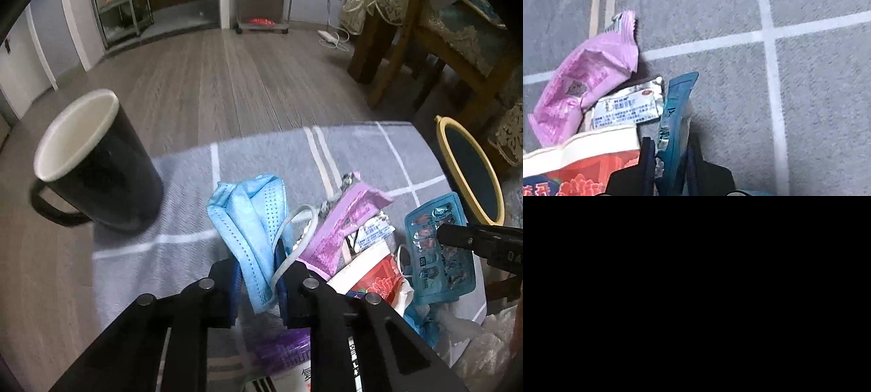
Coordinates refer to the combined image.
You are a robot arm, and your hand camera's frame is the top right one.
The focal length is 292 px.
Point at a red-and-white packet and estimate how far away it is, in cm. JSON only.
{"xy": [577, 168], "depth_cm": 17.5}
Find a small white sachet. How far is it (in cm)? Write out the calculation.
Position in the image: (629, 109)
Endpoints: (619, 90), (630, 123)
Size in the image = sqrt((630 - 619)^2 + (123 - 90)^2) = 35 px
True size: about 2.4 cm
Depth = focal length * true size / size in the image = 292 * 2.4 / 35 = 20.0 cm
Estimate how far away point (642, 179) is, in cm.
9.1
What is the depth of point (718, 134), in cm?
17.7
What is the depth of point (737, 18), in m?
0.191
